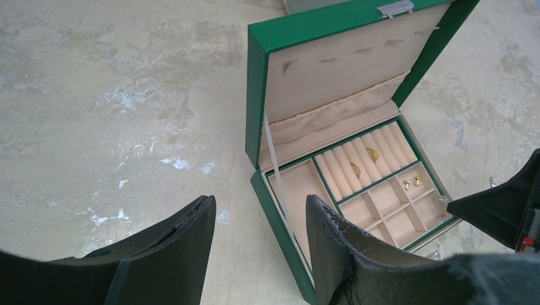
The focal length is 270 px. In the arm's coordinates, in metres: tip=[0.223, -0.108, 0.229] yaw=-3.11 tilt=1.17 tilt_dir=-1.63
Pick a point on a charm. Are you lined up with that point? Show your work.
Charm: at (355, 166)
Going straight down, the gripper lands at: (234, 227)
Offset right in the picture: about 0.147 m
Offset up in the picture: about 0.073 m
Picture right, in the arm's axes = (cos(yaw), sin(yaw)) = (cos(-3.11), sin(-3.11)) = (-1.000, -0.032)
Picture up, in the arm's axes = (-sin(yaw), cos(yaw)) = (0.032, -1.000)
Move = offset right * picture right + offset up * picture up = 0.147 * (-1.000, -0.032) + 0.073 * (0.032, -1.000) = (-0.145, -0.078) m
New position = tip + move = (0.223, -0.108) + (-0.145, -0.078) = (0.078, -0.186) m
Distance to move = sqrt((-0.145)^2 + (-0.078)^2) = 0.165 m
Lined up (within 0.02 m)? 0.165 >= 0.02, so no
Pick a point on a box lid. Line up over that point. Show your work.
Box lid: at (340, 54)
Going straight down, the gripper lands at: (234, 227)
Offset right in the picture: about 0.077 m
Offset up in the picture: about 0.141 m
Picture right, in the arm's axes = (cos(yaw), sin(yaw)) = (cos(-3.11), sin(-3.11)) = (-1.000, -0.032)
Picture up, in the arm's axes = (-sin(yaw), cos(yaw)) = (0.032, -1.000)
Move = offset right * picture right + offset up * picture up = 0.077 * (-1.000, -0.032) + 0.141 * (0.032, -1.000) = (-0.072, -0.143) m
New position = tip + move = (0.223, -0.108) + (-0.072, -0.143) = (0.151, -0.251) m
Distance to move = sqrt((-0.072)^2 + (-0.143)^2) = 0.160 m
Lined up before moving (within 0.02 m)? 0.160 >= 0.02, so no
